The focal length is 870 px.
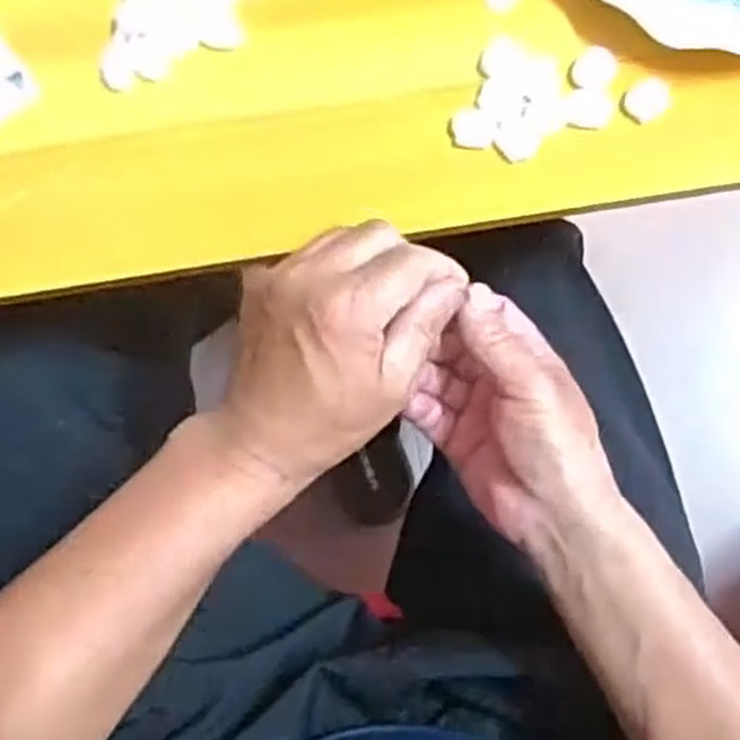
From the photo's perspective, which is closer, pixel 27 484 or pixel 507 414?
pixel 507 414

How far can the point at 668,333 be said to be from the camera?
1.26 meters

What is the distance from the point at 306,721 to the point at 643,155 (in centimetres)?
35.4

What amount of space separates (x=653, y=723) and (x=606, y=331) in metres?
0.26

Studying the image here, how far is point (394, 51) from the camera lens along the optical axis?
478 millimetres

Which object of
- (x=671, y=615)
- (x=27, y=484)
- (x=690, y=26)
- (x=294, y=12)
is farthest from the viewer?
(x=27, y=484)

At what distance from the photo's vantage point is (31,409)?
21.66 inches

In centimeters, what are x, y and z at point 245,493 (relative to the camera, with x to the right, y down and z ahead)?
(-5.2, 5.4, 38.4)

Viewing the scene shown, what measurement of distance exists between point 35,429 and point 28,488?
3.5cm

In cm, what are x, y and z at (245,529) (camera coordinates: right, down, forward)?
(-5.3, 7.1, 38.9)

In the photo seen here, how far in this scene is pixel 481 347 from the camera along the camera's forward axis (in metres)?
0.41

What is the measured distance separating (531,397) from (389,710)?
20.5cm

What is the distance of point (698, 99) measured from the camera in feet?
1.47

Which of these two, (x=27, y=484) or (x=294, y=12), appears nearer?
(x=294, y=12)

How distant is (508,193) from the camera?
1.496ft

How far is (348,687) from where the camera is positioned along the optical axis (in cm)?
47.7

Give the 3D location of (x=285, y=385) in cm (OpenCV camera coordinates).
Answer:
(-3.4, 0.7, 37.5)

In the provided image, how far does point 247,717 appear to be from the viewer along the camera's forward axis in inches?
19.01

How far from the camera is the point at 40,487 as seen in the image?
54.9 centimetres

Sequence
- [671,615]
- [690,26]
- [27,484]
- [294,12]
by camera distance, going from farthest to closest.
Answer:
[27,484] > [294,12] > [690,26] > [671,615]

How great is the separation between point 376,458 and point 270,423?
532mm

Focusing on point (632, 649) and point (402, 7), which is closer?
point (632, 649)

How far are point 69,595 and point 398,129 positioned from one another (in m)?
0.27
